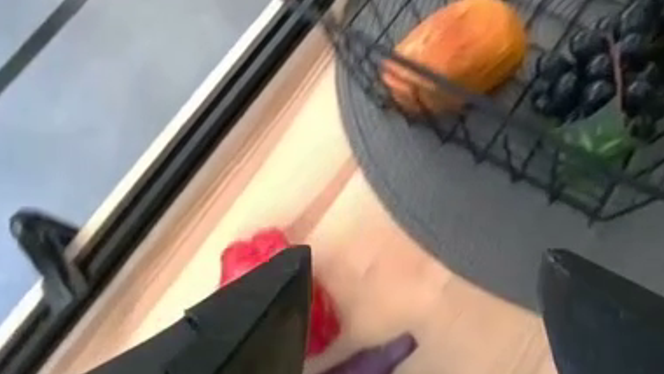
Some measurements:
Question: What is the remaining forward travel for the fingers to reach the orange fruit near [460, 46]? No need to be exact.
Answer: 23 cm

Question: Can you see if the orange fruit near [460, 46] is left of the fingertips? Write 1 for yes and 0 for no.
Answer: 0

